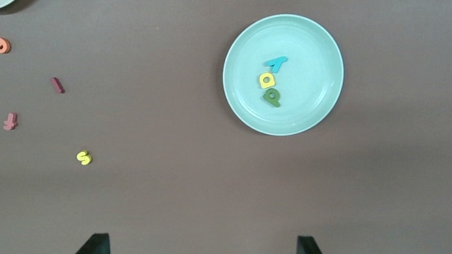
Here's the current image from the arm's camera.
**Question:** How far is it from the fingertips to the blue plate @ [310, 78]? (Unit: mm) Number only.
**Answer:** 433

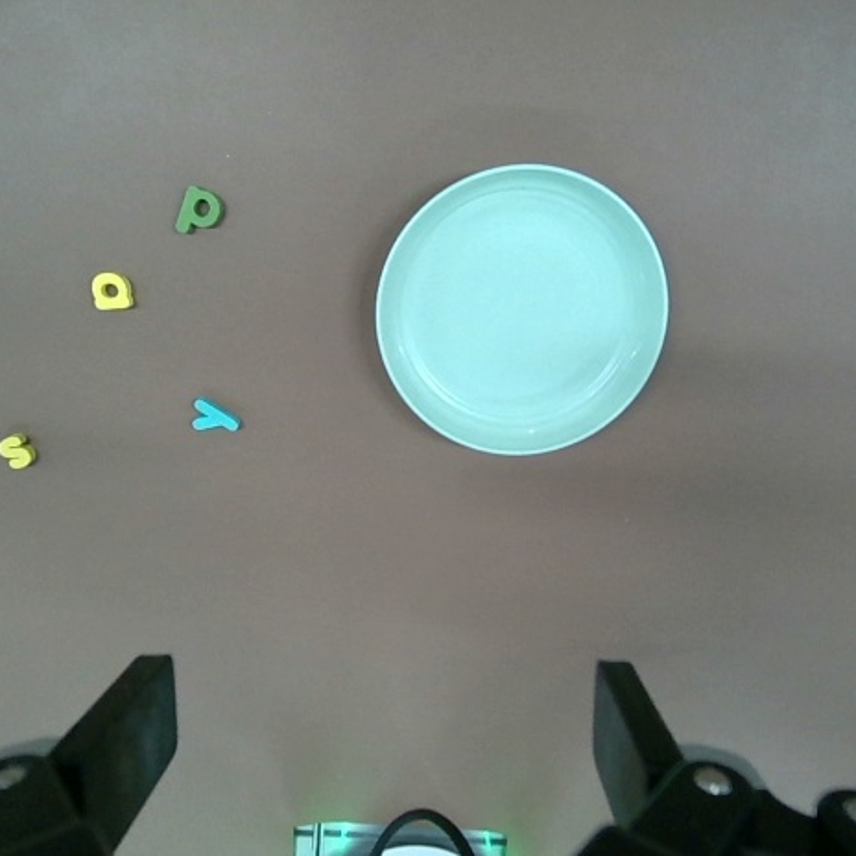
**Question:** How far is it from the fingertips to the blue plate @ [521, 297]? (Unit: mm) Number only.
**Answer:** 372

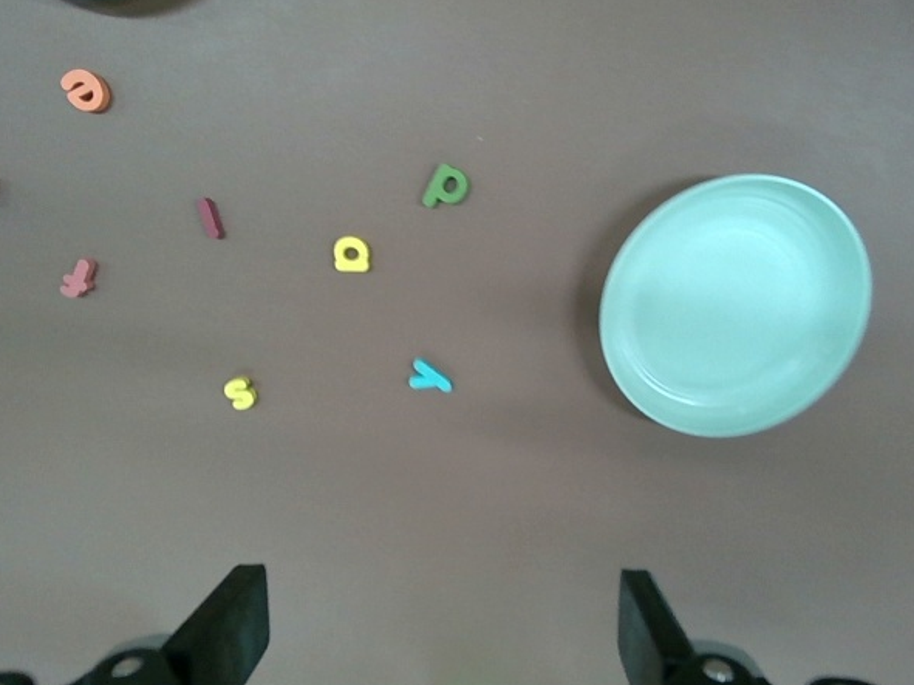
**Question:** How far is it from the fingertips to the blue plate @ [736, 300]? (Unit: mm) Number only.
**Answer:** 372

